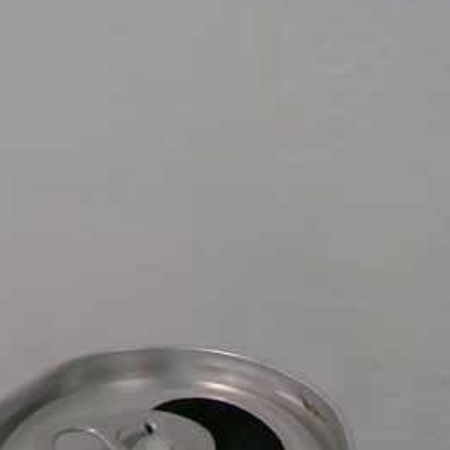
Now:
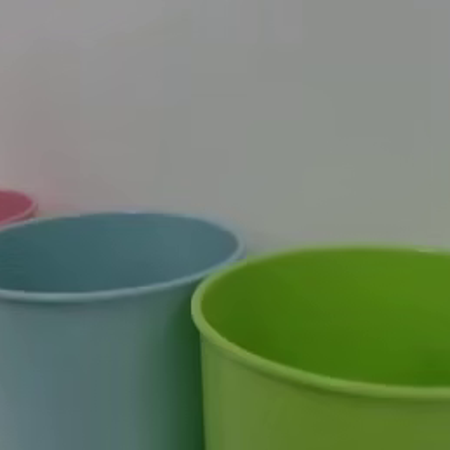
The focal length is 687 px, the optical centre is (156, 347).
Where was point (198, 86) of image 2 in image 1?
[369, 399]
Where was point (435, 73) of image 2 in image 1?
out of view
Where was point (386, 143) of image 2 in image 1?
out of view
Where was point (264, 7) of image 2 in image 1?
out of view
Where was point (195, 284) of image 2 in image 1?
out of view
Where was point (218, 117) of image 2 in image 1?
out of view
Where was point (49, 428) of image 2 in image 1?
out of view
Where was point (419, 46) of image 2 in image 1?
out of view
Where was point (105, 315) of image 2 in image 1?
out of view
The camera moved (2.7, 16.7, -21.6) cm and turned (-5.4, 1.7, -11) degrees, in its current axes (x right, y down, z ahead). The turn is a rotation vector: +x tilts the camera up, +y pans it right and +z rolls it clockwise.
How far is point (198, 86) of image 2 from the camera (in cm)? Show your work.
Match in image 1: (369, 399)
Lens distortion: small
Corrected for the turn = (369, 399) rotated by (5.4, -1.7, 11) degrees = (338, 372)
Parallax in y = 372 - 86 = 286 px
Pixels from centre = 372 - 347 = 25 px
Depth = (focal length × move down - pixels from centre × move ahead) / parallax = (687 × 16.7 - 25 × (-21.6)) / 286 = (11472.9 - (-540)) / 286 = 12012.9 / 286 = 42.0 cm
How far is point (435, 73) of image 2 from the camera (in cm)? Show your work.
Match in image 1: out of view, so can't triangulate
Estimated depth ≈ 33.4 cm
